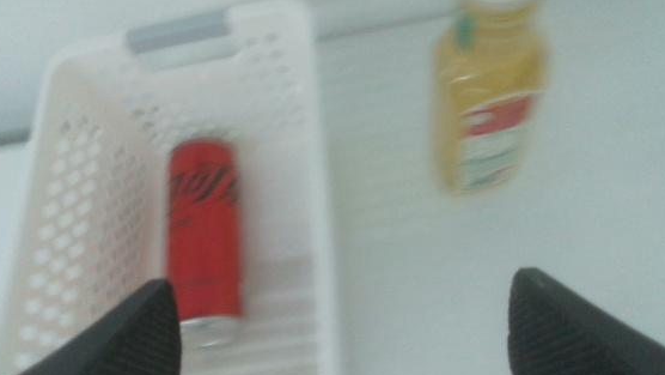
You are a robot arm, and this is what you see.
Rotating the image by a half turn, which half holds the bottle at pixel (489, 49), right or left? Left
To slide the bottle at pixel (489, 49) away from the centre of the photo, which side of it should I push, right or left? Left
